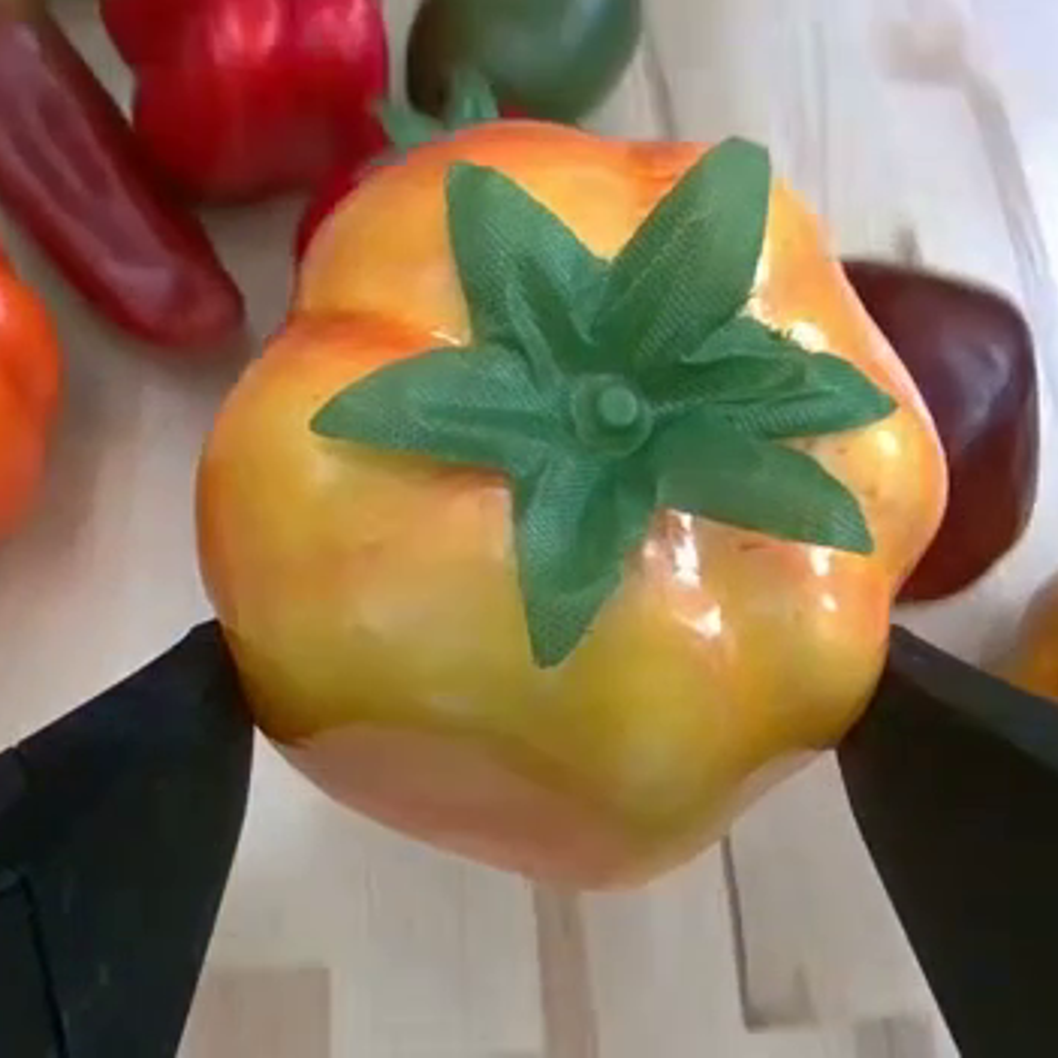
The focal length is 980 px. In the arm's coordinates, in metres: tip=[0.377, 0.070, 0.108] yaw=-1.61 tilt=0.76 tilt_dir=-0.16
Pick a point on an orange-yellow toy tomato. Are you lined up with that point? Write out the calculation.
Orange-yellow toy tomato: at (553, 516)
Where the gripper would land, going straight down: (569, 675)
Gap right in the image ≈ -0.008 m
Gap up in the image ≈ 0.005 m
Image right, in the arm's axes = (cos(yaw), sin(yaw)) = (cos(-1.61), sin(-1.61)) = (-0.039, -0.999)
Image up, in the arm's axes = (-sin(yaw), cos(yaw)) = (0.999, -0.039)
Move = gap right × image right + gap up × image up = -0.008 × (-0.039, -0.999) + 0.005 × (0.999, -0.039) = (0.005, 0.008) m
New position = tip + move = (0.377, 0.070) + (0.005, 0.008) = (0.382, 0.078) m
Length of the move = √(0.005² + 0.008²) = 0.009 m
Lined up (within 0.02 m)? 0.009 < 0.02, so yes
